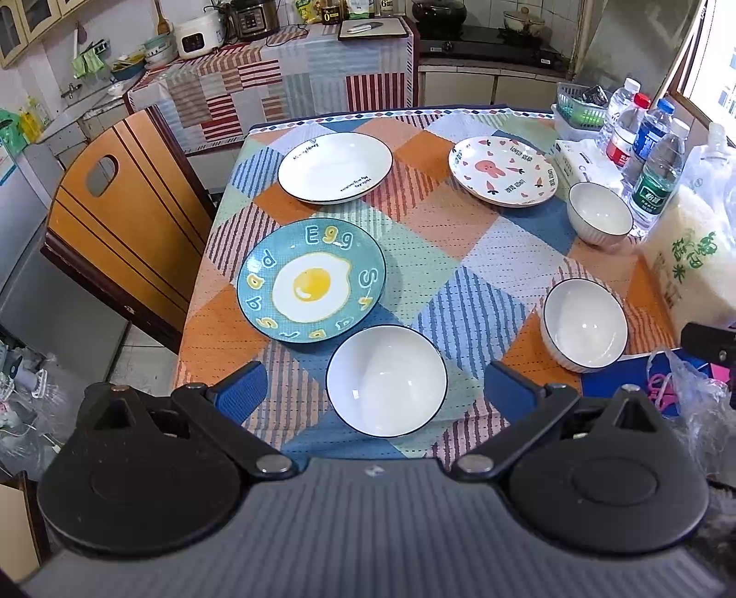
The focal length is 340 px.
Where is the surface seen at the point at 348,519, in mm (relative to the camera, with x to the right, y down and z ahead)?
(-4, 39, 47)

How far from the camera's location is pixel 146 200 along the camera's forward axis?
0.58m

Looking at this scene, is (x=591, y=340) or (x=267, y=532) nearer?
(x=267, y=532)

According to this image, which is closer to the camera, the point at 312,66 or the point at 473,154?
the point at 473,154

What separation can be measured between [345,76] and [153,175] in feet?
3.23

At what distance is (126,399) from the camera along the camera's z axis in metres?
0.07

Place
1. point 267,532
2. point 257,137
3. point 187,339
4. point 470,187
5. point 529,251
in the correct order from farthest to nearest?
point 257,137 > point 470,187 > point 529,251 > point 187,339 > point 267,532

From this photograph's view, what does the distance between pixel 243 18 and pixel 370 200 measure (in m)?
1.33

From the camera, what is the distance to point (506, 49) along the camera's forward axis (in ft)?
3.89

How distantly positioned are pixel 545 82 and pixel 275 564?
1.75 meters

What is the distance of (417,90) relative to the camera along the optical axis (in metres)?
1.32

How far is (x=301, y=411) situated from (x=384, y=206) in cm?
33.6

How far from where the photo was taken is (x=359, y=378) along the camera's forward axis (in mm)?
366

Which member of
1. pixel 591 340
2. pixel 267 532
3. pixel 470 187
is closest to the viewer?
pixel 267 532

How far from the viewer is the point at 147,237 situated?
59.1 cm

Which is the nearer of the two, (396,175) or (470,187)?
(470,187)

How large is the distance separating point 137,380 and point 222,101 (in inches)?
49.40

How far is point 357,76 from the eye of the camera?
1.26 m

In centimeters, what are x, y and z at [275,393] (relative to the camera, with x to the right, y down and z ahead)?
(-11.5, 13.1, 38.2)

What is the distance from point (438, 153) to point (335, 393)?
490 millimetres

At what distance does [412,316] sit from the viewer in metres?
0.43

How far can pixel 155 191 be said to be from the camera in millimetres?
610

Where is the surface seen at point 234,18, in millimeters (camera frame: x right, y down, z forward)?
(-637, -1218, 1138)
